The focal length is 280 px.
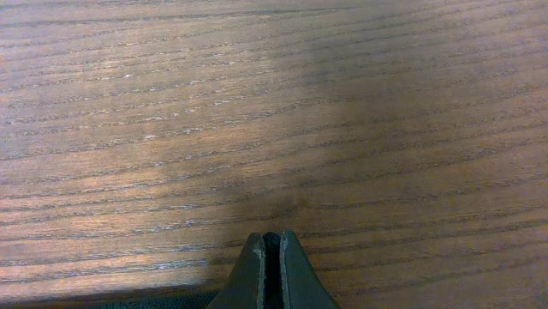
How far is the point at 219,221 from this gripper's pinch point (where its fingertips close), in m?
0.022

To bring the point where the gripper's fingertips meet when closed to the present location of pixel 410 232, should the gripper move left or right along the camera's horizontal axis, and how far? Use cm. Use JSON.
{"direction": "right", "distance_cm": 5.0}

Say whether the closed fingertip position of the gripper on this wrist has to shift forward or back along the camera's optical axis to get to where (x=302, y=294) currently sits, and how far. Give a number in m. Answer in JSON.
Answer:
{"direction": "back", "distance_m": 0.037}

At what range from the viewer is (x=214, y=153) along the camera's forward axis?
0.109 metres

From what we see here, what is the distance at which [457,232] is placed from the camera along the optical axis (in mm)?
98

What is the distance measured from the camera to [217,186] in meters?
0.105

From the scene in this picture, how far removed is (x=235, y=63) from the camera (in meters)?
0.120

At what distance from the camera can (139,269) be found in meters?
0.098

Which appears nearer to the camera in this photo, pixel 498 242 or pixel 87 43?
pixel 498 242

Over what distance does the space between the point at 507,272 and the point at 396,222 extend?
0.039m

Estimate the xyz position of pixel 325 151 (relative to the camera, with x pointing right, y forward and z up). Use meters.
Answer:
(0.021, 0.107, 0.001)

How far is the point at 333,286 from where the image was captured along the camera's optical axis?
3.70 inches

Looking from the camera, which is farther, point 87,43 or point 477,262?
point 87,43

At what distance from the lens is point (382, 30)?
0.122 m

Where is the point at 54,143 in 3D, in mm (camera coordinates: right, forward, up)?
(-89, 112, 4)

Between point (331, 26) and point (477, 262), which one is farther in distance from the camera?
point (331, 26)

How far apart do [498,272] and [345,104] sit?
0.079m

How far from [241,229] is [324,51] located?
0.081 metres

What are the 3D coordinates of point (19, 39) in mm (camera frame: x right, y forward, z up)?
(-117, 128, 52)

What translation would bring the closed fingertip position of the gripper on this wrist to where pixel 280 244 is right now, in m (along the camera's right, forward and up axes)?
(0.003, -0.008, 0.006)

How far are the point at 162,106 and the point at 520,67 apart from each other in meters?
0.150

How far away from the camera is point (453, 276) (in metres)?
0.094

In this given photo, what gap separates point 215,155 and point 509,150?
113 millimetres

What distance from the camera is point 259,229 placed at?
3.93 inches

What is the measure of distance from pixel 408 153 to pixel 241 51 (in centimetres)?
8.1
